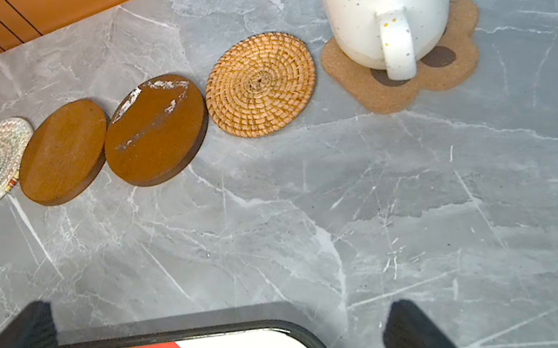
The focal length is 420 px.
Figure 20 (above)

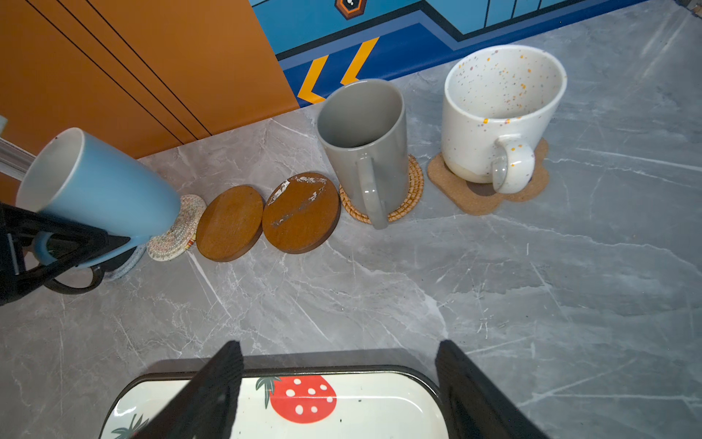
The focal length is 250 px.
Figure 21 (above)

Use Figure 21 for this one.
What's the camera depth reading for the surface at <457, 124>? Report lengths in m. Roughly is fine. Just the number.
0.22
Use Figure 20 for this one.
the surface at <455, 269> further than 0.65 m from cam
No
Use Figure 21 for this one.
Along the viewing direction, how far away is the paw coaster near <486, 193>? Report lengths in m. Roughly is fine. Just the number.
0.27
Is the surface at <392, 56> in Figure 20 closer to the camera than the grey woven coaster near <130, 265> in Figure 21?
Yes
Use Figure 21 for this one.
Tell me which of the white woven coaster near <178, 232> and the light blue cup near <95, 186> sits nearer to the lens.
light blue cup
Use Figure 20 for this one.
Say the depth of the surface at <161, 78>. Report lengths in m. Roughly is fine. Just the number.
0.41
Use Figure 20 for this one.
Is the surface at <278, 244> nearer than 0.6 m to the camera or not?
Yes
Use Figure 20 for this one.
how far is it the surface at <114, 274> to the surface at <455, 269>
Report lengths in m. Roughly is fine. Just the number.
0.25
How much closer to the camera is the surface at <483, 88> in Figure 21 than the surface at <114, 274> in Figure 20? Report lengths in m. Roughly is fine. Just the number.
0.10
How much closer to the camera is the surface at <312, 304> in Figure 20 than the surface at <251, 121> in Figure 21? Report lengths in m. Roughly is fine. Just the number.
0.19
